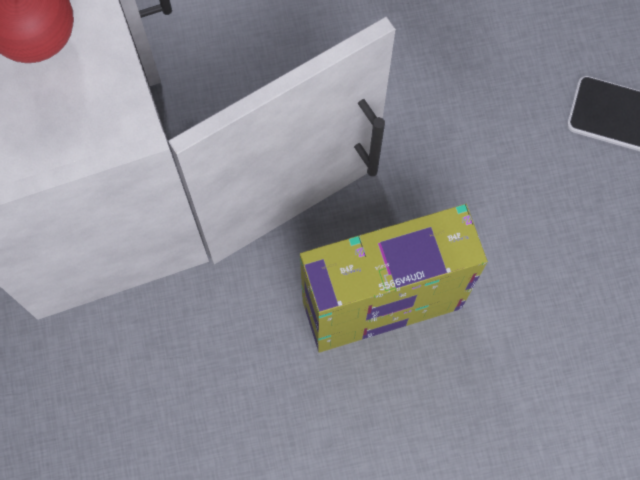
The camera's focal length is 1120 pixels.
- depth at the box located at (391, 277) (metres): 1.023
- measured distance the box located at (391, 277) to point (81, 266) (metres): 0.309
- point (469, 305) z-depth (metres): 1.219
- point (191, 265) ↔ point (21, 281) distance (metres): 0.207
